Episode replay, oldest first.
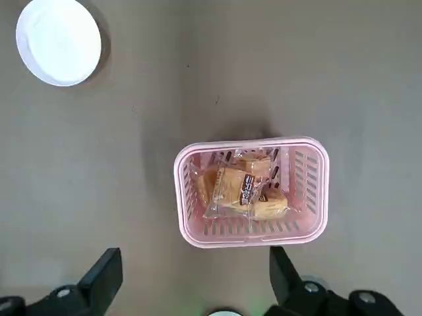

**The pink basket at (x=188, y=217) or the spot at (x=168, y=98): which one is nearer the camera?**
The pink basket at (x=188, y=217).

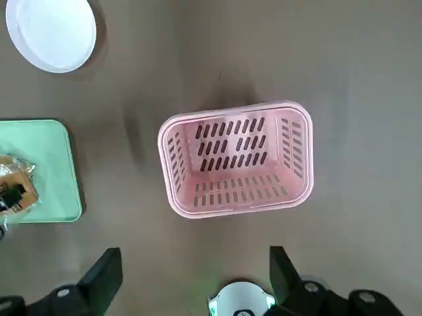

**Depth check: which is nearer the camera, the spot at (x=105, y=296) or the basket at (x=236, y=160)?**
The spot at (x=105, y=296).

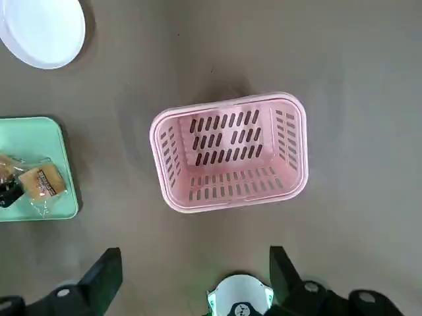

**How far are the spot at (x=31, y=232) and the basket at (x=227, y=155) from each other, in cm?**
Approximately 57.3 cm.

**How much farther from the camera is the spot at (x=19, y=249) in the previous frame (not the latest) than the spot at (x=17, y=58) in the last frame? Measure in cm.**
14.4 cm.

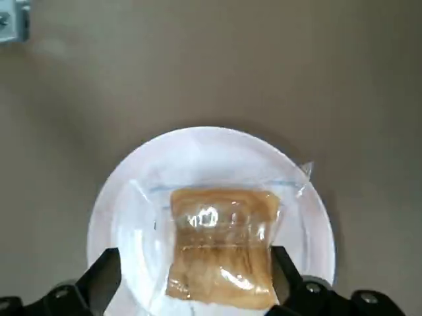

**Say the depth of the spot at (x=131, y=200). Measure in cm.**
Approximately 21.8 cm.

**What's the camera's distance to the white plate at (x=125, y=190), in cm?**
Approximately 21.5 cm.

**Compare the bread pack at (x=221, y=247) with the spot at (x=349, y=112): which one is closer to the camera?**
The bread pack at (x=221, y=247).

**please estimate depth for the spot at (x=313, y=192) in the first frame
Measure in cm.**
Approximately 48.3 cm.

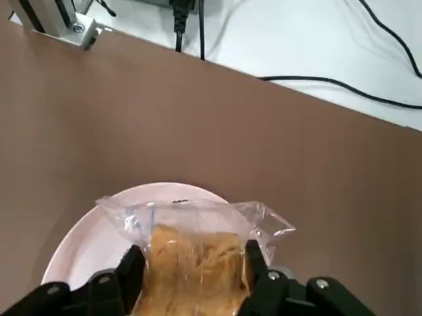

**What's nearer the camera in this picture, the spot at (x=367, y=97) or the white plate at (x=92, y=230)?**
The white plate at (x=92, y=230).

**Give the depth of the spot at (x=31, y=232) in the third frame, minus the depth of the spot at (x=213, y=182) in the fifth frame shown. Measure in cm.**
42.9 cm.

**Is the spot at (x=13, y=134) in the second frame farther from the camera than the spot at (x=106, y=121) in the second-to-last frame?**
Yes.

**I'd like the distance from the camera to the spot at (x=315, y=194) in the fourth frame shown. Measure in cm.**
Approximately 18.2 cm.

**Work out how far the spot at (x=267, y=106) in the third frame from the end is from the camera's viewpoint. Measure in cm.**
Approximately 57.8 cm.

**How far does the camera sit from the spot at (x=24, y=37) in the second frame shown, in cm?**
Approximately 54.7 cm.

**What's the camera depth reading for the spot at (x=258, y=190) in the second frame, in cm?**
Approximately 54.1 cm.

